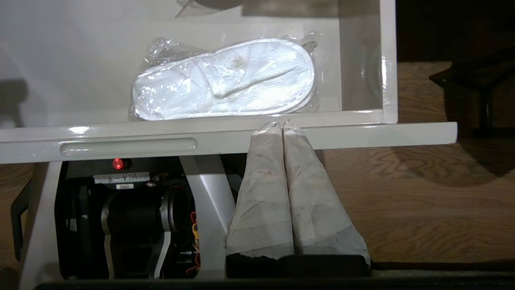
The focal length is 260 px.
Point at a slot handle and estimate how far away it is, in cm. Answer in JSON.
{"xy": [128, 146], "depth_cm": 21.6}
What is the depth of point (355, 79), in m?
0.334
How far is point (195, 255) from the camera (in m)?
0.603
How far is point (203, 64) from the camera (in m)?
0.370
